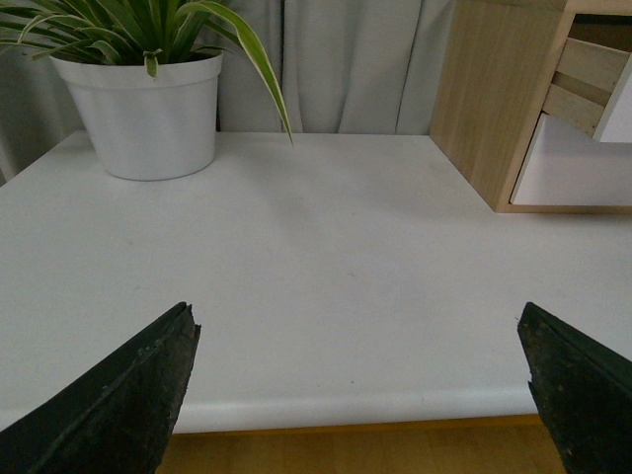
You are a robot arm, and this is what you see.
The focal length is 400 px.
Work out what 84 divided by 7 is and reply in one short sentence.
84 divided by 7 is 12.
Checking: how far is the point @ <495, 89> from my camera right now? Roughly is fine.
0.44 metres
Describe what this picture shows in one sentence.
A mostly empty white tabletop holds a leafy green plant in a white pot and a wooden unit with a partly open drawer, with a grey curtain behind and two dark gripper fingers in the foreground.
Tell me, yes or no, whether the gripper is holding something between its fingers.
No, nothing is held.
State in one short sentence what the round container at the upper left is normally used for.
It is normally used for holding a growing plant.
